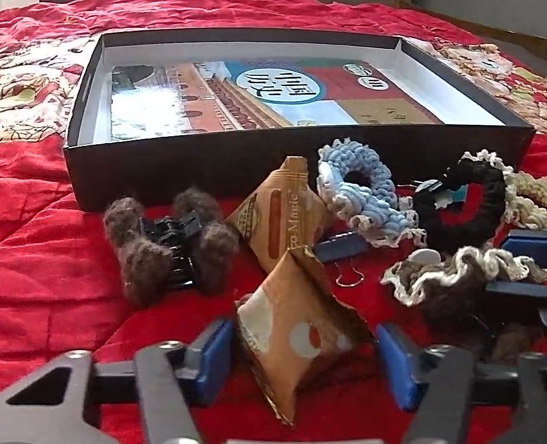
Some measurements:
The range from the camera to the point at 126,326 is 17 cm.
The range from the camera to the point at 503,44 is 79 cm.
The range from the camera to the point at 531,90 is 49 cm.
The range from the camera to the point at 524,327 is 15 cm.
